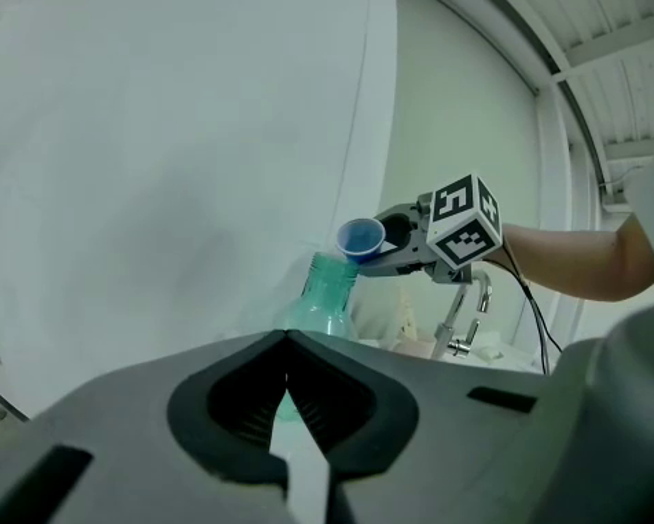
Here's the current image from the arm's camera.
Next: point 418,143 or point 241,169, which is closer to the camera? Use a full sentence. Between point 418,143 and point 241,169, the lens is nearest to point 241,169.
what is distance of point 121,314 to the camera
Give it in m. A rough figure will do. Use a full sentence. Along the camera's viewing axis, point 121,314 is 0.30 m out.
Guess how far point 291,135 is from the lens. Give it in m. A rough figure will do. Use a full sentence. Point 291,135 appears at a camera distance of 0.34 m.
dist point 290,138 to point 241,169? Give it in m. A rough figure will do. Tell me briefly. Straight-line distance, point 290,138 to point 241,169: 0.11 m.
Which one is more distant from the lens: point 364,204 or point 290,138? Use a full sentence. When point 364,204 and point 290,138 are compared by camera distance, the farther is point 364,204.
